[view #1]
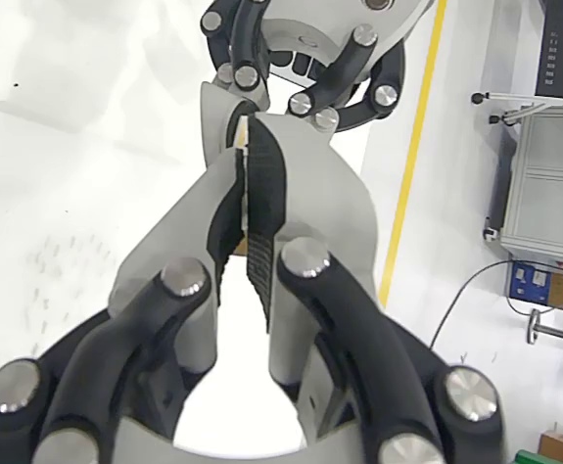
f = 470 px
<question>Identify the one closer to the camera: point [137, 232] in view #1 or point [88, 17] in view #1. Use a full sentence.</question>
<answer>Out of point [137, 232] in view #1 and point [88, 17] in view #1, closest to the camera is point [88, 17] in view #1.</answer>
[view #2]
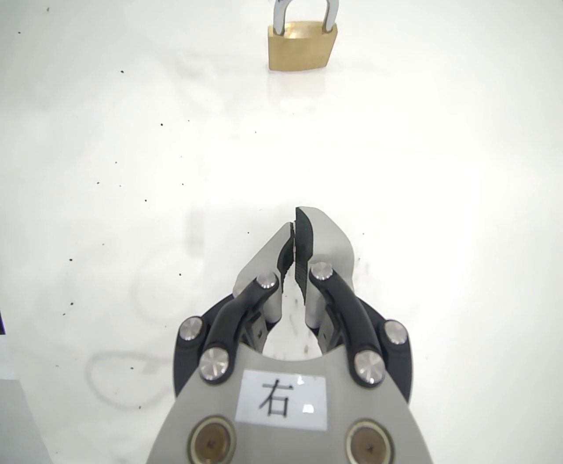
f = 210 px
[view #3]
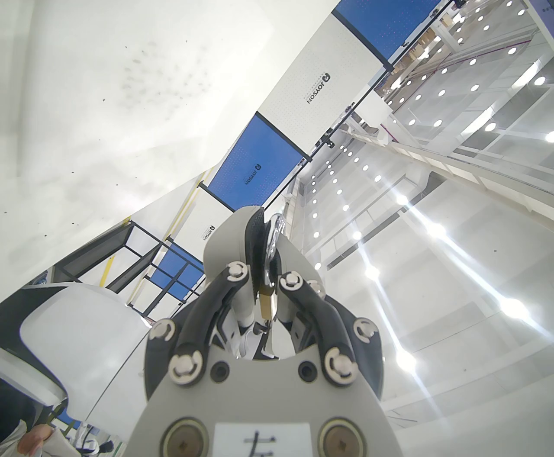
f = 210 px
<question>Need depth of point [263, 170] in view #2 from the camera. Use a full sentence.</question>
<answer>The camera is separated from point [263, 170] in view #2 by 160 mm.</answer>
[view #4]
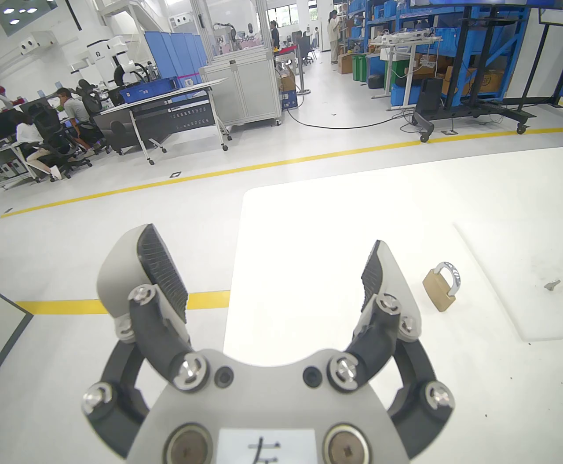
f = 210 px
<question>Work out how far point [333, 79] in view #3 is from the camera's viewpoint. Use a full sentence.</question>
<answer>Measured from the camera, point [333, 79] in view #3 is 2679 mm away.</answer>
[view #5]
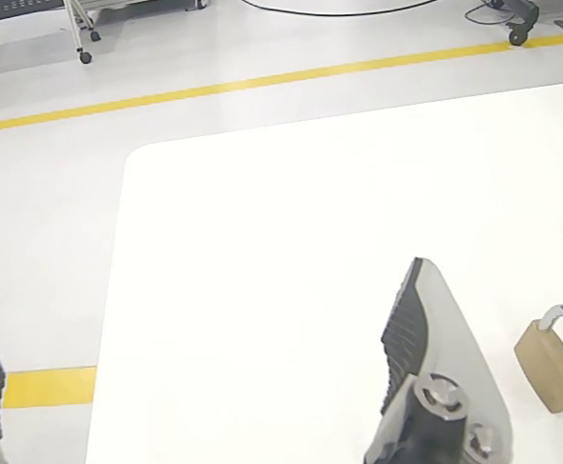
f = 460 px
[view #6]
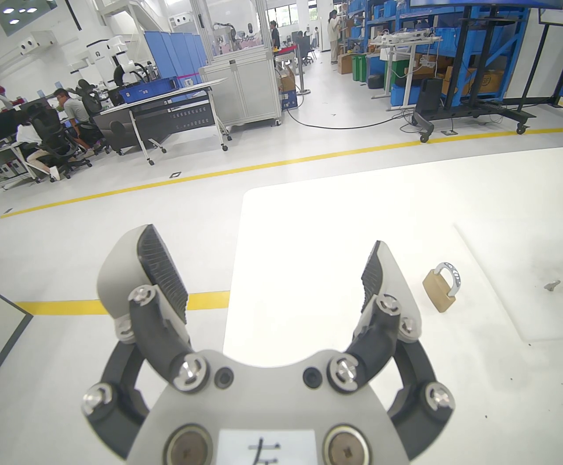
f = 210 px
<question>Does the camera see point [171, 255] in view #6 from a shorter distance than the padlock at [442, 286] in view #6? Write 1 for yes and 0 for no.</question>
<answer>0</answer>
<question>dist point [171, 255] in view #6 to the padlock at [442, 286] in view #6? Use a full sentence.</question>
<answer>distance from point [171, 255] in view #6 to the padlock at [442, 286] in view #6 is roughly 1528 mm</answer>
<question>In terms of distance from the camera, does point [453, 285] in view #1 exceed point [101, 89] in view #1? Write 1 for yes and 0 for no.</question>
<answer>1</answer>
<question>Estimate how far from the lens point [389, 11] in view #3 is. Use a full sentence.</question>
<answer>Point [389, 11] in view #3 has a depth from the camera of 2192 mm.</answer>
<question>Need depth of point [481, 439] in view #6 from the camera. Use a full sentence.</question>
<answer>The depth at point [481, 439] in view #6 is 170 mm.</answer>
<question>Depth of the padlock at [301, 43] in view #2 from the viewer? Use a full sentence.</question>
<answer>Measured from the camera, the padlock at [301, 43] in view #2 is 133 mm away.</answer>
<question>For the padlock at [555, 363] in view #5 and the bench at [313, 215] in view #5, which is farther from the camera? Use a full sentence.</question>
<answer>Between the padlock at [555, 363] in view #5 and the bench at [313, 215] in view #5, the one lying at greater depth is the bench.</answer>
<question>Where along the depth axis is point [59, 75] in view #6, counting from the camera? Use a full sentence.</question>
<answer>Point [59, 75] in view #6 appears at a camera distance of 4233 mm.</answer>
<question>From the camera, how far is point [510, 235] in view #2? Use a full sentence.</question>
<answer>The camera sees point [510, 235] in view #2 at a depth of 169 mm.</answer>
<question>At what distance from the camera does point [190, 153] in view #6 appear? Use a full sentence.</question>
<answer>From where the picture was taken, point [190, 153] in view #6 is about 2769 mm away.</answer>
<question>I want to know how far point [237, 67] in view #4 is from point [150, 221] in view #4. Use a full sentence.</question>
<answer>Point [237, 67] in view #4 and point [150, 221] in view #4 are 2125 mm apart.</answer>
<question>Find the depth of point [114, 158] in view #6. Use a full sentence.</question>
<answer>From where the picture was taken, point [114, 158] in view #6 is about 3295 mm away.</answer>
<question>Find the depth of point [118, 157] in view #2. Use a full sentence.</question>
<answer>The distance between the camera and point [118, 157] in view #2 comes out to 157 mm.</answer>
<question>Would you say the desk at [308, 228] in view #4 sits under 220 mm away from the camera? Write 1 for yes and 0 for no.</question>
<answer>0</answer>
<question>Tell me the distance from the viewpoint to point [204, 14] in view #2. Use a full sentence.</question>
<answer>Relative to the camera, point [204, 14] in view #2 sits at a depth of 155 mm.</answer>
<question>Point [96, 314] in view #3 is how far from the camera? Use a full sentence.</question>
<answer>Point [96, 314] in view #3 sits 444 mm from the camera.</answer>
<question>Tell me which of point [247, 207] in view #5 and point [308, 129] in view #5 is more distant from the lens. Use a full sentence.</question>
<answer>Measured from the camera, the farther of point [247, 207] in view #5 and point [308, 129] in view #5 is point [308, 129] in view #5.</answer>
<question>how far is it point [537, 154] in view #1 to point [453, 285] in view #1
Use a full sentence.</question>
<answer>A string stretched from point [537, 154] in view #1 to point [453, 285] in view #1 would measure 1002 mm.</answer>
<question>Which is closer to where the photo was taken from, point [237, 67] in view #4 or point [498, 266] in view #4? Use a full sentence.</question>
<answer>From the camera's viewpoint, the closer of point [237, 67] in view #4 and point [498, 266] in view #4 is point [498, 266] in view #4.</answer>
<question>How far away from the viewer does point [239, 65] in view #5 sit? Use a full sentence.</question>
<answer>Relative to the camera, point [239, 65] in view #5 sits at a depth of 2272 mm.</answer>
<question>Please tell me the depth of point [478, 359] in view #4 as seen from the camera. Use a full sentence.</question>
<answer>The range from the camera to point [478, 359] in view #4 is 217 mm.</answer>
